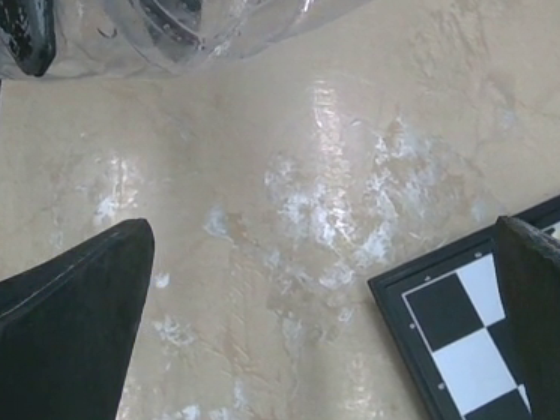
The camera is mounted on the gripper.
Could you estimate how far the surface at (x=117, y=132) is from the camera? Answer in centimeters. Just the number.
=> 39.5
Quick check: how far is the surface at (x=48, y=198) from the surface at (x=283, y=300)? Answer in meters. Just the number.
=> 0.159
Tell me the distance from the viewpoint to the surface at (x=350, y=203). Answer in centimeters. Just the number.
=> 38.1
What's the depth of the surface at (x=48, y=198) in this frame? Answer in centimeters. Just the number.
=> 38.0
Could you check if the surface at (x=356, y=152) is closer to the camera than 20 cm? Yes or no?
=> no
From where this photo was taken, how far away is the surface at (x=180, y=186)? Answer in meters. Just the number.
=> 0.383
